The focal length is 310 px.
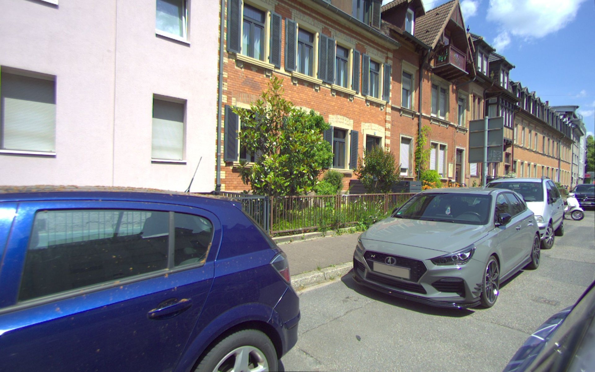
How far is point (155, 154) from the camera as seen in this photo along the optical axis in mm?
8140

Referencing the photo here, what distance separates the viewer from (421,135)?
16.3m

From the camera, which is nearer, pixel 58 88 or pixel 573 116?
pixel 58 88

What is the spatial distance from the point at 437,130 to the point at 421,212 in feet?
46.9

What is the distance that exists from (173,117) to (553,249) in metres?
9.92

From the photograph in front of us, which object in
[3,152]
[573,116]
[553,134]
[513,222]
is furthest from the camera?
[573,116]

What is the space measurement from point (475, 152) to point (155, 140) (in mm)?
14400

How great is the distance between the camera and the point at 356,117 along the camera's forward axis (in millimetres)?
13158

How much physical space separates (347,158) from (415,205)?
7.67 metres

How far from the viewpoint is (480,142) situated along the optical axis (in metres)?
14.9

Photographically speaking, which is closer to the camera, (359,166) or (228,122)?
(228,122)

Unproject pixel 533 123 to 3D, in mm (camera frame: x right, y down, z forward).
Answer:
(23945, -5659, 30649)

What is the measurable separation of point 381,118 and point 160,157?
32.9ft

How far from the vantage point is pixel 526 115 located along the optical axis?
29051mm

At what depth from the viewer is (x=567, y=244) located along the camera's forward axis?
7.91m

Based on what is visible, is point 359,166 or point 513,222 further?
point 359,166

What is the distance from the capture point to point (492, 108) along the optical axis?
74.1ft

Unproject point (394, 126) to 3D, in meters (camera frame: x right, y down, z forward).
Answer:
(4.89, -2.60, 14.94)

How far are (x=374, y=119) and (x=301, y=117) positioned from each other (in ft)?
24.1

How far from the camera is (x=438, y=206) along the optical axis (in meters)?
6.02

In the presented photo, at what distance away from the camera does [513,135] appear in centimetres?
2376

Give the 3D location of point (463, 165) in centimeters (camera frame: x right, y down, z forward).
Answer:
(1128, -112, 2044)

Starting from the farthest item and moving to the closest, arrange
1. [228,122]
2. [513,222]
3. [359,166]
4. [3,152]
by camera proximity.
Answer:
[359,166] → [228,122] → [3,152] → [513,222]
